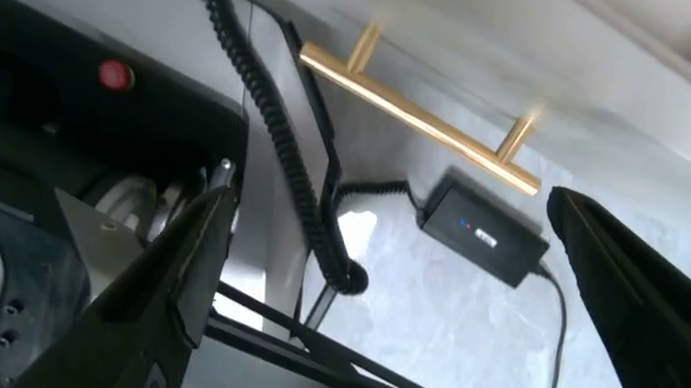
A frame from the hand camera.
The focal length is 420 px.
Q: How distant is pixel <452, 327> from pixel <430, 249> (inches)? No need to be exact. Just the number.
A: 7
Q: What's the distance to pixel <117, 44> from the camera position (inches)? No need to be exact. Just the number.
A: 18
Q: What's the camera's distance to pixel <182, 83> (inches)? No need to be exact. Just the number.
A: 18
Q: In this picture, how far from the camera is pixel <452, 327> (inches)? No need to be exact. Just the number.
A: 33
